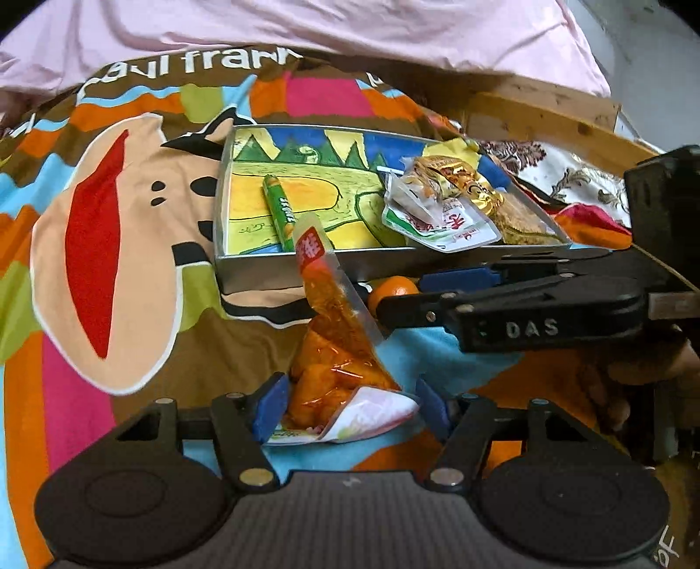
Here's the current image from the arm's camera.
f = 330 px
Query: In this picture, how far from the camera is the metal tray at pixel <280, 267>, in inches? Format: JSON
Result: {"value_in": 8.3}
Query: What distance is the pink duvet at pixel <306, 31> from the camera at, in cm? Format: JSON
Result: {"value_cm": 43.9}
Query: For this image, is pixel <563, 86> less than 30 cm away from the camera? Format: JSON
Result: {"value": false}
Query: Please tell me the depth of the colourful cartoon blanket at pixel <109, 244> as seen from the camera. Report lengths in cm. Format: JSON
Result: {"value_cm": 19.5}
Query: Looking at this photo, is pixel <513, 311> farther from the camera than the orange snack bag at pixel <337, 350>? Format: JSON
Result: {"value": false}
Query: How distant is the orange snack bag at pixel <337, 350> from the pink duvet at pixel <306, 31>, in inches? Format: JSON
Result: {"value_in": 23.9}
